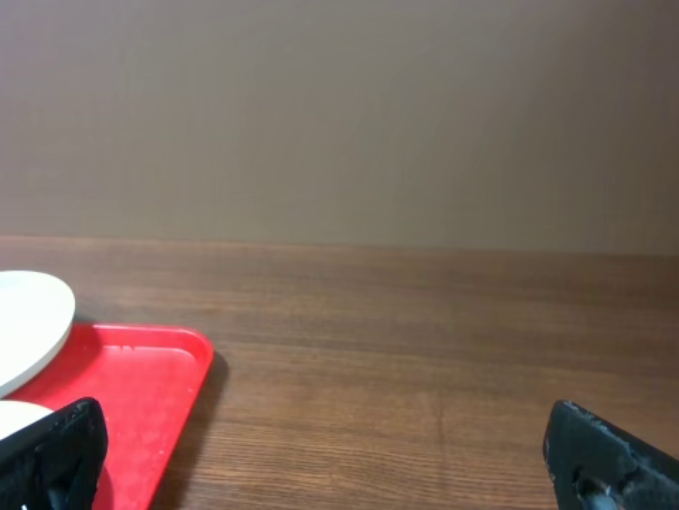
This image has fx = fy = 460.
Q: The surface at (163, 40) — depth? Answer in a sentence.
A: Seen from the camera, the surface at (163, 40) lies at a depth of 52.5 cm.
Q: What's the range from the camera to the surface at (573, 88)? Answer in a sentence.
A: In this image, the depth of the surface at (573, 88) is roughly 51.8 cm.
Q: Are the camera and the surface at (362, 289) separated by more than 100 cm?
A: No.
Q: Report the depth value at the surface at (304, 242). Answer in a sentence.
A: From the viewpoint of this photo, the surface at (304, 242) is 62.6 cm away.
Q: What's the distance from my viewpoint to the surface at (372, 329)? Answer in a sentence.
A: In camera coordinates, the surface at (372, 329) has a depth of 44.4 cm.
